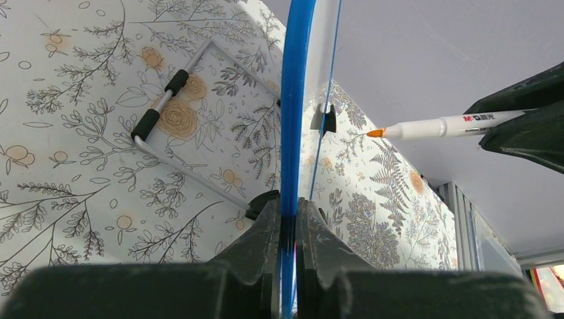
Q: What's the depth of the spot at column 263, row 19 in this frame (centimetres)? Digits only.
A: 42
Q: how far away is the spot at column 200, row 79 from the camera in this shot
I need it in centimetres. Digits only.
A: 31
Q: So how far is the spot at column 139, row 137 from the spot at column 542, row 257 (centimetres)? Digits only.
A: 86
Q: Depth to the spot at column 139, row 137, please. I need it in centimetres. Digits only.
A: 24
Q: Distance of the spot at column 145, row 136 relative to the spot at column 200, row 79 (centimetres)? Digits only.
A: 9
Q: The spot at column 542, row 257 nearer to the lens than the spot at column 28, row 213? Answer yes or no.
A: No
